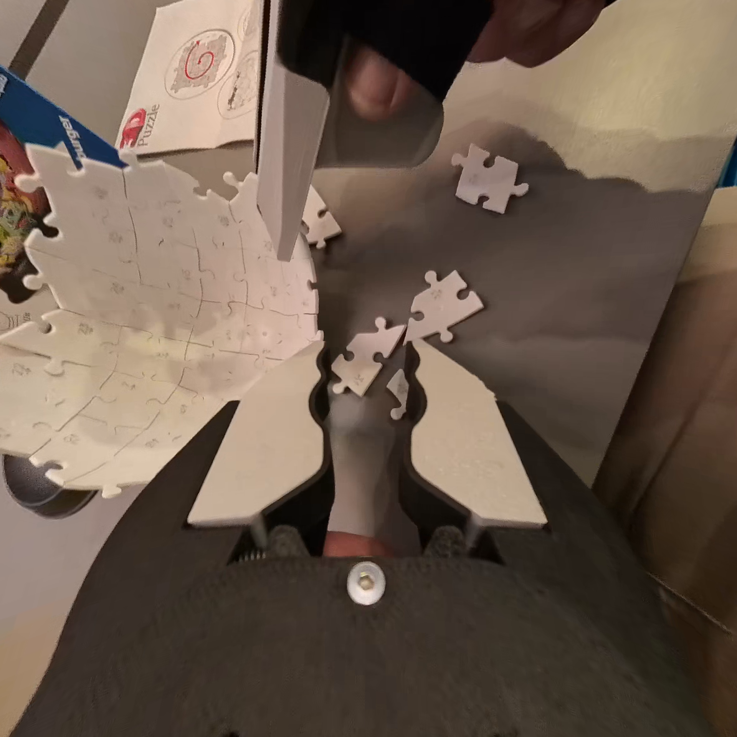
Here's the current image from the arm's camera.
Which of the spot at pixel (503, 334) and the spot at pixel (282, 452) is at the greater distance from the camera? The spot at pixel (503, 334)
Which of the spot at pixel (71, 558) and the spot at pixel (657, 336) is at the greater distance from the camera? The spot at pixel (71, 558)
depth from camera for the half-built puzzle ball @ (151, 319)
Report lengths in millimeters. Around 143 mm
Can you tell how far the spot at pixel (166, 296) is from the camera, in millimeters? Around 143 mm
Range to the spot at pixel (613, 396), in millimeters? Around 124 mm
how far apart the half-built puzzle ball @ (151, 319) and the spot at pixel (657, 336)
Report lengths in millimeters. Around 232 mm
